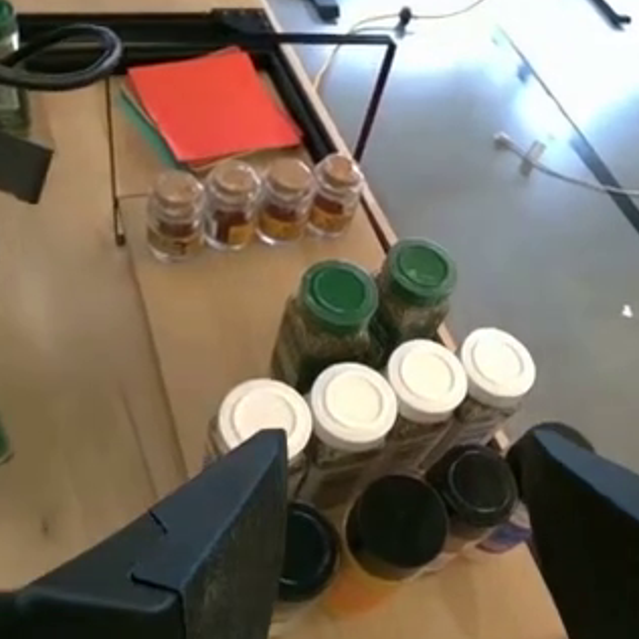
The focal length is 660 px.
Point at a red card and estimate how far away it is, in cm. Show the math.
Position in the image: (213, 100)
Edge pixels: (143, 122), (276, 94)
Size in the image = sqrt((276 - 143)^2 + (122 - 94)^2) = 136 px
True size ≈ 13.8 cm
Depth = focal length * true size / size in the image = 660 * 13.8 / 136 = 67.0 cm
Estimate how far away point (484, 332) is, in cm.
37.0
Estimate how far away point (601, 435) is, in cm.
155.9
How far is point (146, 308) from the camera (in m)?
0.46
